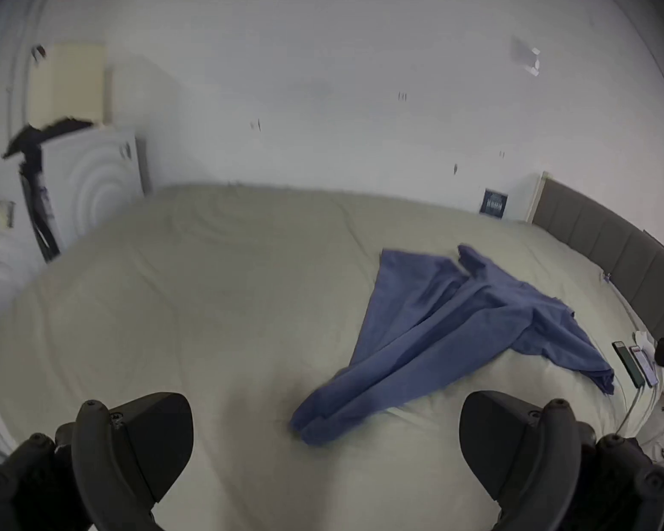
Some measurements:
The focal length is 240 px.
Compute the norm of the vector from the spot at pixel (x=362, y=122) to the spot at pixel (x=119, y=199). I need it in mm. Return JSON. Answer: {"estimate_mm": 1135}
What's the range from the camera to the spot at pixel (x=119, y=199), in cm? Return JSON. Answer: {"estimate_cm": 77.6}
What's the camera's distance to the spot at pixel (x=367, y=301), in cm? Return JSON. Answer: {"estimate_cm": 41.1}
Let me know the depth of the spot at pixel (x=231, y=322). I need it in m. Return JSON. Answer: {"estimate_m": 0.333}
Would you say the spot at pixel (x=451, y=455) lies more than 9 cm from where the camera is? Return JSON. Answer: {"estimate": true}
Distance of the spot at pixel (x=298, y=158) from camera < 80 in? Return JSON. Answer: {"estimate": true}
